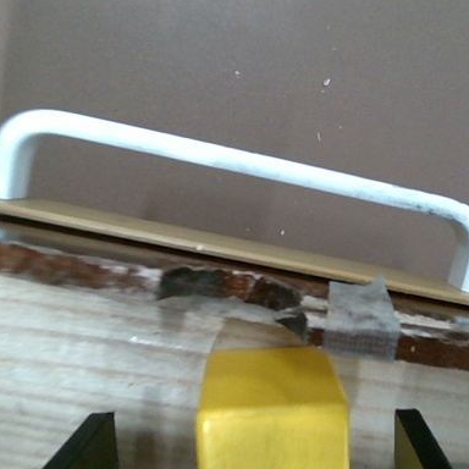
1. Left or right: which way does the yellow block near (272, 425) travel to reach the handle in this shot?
Left.
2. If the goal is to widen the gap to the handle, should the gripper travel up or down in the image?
Down.
